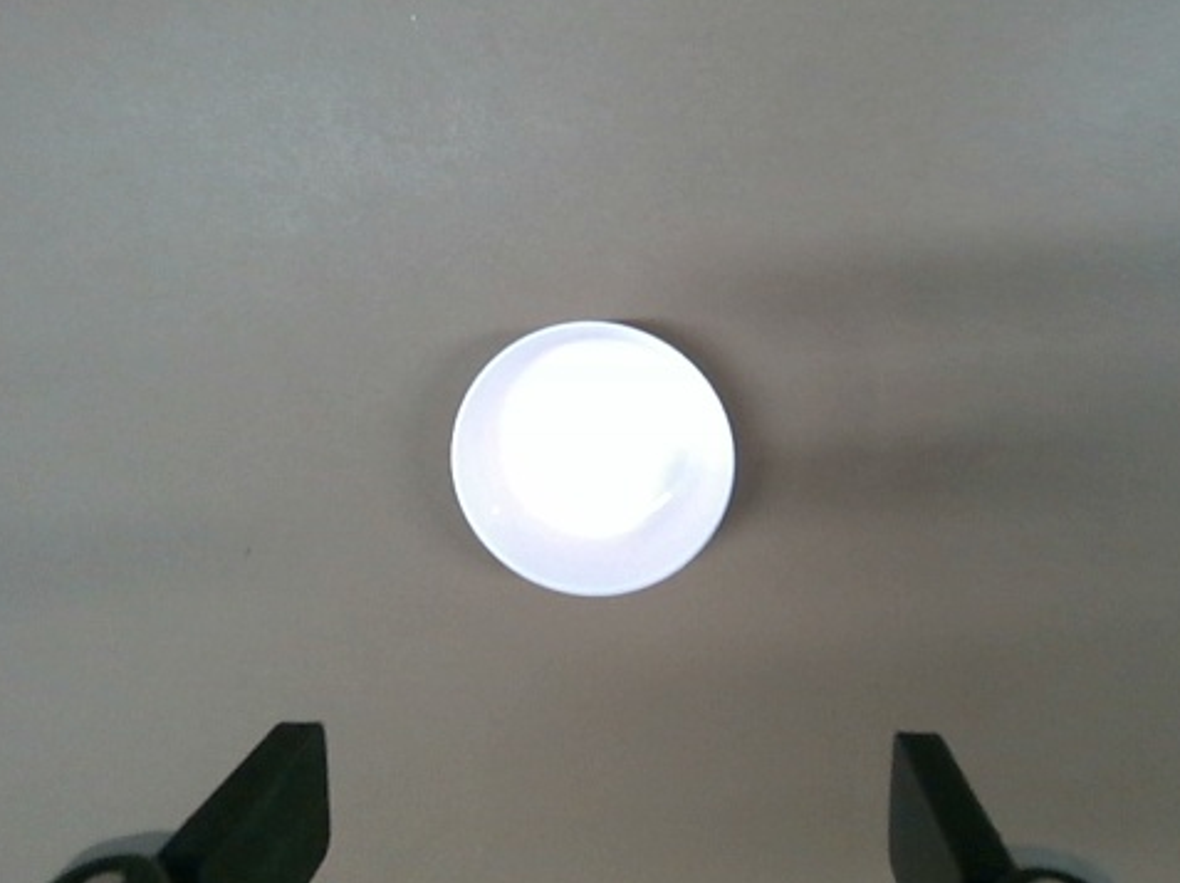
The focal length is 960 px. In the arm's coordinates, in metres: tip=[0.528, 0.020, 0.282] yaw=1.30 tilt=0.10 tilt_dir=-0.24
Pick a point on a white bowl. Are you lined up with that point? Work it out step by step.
White bowl: at (594, 443)
Going straight down, the gripper lands at: (646, 445)
Gap right in the picture ≈ -0.023 m
Gap up in the picture ≈ 0.001 m
Picture right, in the arm's axes = (cos(yaw), sin(yaw)) = (cos(1.30), sin(1.30)) = (0.267, 0.964)
Picture up, in the arm's axes = (-sin(yaw), cos(yaw)) = (-0.964, 0.267)
Move = gap right × picture right + gap up × picture up = -0.023 × (0.267, 0.964) + 0.001 × (-0.964, 0.267) = (-0.007, -0.022) m
New position = tip + move = (0.528, 0.020) + (-0.007, -0.022) = (0.521, -0.002) m
Length of the move = √((-0.007)² + (-0.022)²) = 0.023 m
Lined up (within 0.02 m)? 0.023 ≥ 0.02, so no
